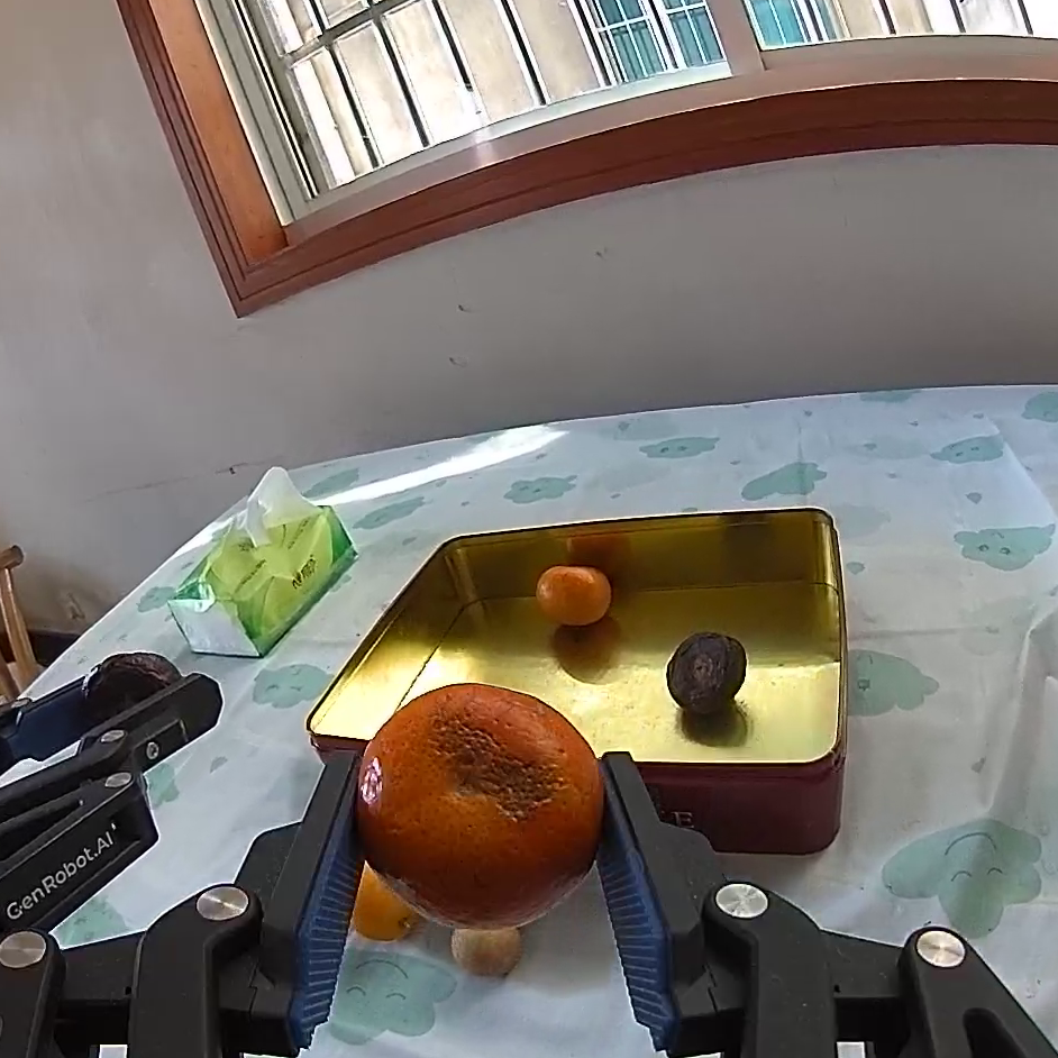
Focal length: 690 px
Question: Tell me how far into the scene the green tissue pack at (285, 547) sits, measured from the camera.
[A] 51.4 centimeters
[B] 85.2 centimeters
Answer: [A]

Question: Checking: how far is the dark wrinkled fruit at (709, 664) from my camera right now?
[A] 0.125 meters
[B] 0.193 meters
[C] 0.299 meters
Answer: [C]

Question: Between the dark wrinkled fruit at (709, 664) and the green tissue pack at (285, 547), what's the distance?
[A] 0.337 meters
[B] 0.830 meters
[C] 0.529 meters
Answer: [A]

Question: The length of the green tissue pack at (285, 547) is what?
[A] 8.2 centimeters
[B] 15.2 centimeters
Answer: [B]

